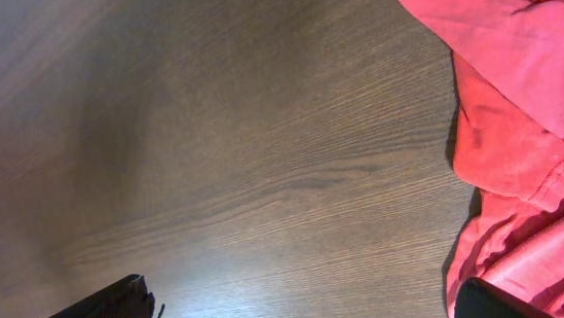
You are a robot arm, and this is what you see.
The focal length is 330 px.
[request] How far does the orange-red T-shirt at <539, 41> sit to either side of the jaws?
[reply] Right 162 mm
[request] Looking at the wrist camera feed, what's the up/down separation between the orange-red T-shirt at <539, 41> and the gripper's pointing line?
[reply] Up 57 mm
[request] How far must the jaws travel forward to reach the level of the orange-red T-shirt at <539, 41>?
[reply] Around 174 mm
